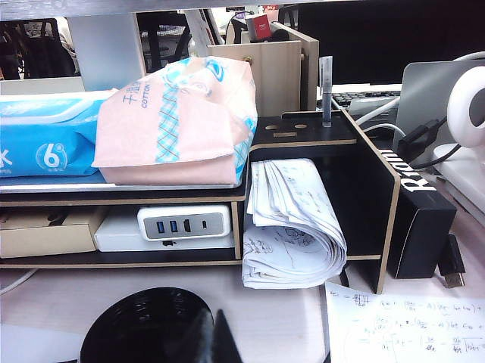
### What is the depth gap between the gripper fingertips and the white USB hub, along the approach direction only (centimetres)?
17.1 cm along the approach axis.

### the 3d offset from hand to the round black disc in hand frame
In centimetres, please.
Travel 8.2 cm left, 18.3 cm down and 12.6 cm forward.

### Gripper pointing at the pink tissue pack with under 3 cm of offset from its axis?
no

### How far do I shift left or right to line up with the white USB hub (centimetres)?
4.9 cm left, roughly.

